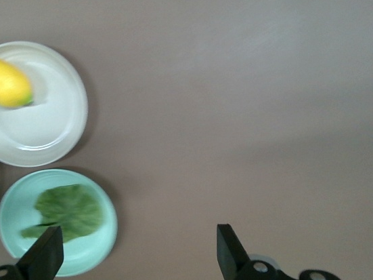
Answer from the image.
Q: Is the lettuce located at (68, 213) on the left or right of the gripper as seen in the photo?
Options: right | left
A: left
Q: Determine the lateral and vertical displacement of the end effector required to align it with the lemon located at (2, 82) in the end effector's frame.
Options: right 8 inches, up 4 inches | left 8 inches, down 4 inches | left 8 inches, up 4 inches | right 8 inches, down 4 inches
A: left 8 inches, up 4 inches
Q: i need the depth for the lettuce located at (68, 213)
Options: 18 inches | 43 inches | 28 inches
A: 18 inches
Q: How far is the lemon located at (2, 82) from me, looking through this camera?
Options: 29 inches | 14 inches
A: 14 inches
